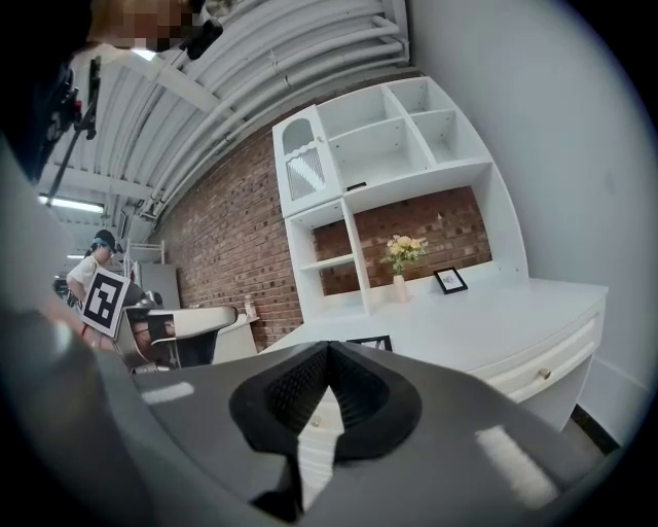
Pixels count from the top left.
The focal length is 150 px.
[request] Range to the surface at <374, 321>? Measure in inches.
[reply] roughly 20.3 in
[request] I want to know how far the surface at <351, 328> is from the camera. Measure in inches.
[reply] roughly 19.6 in
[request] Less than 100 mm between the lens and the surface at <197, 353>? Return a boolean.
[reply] false
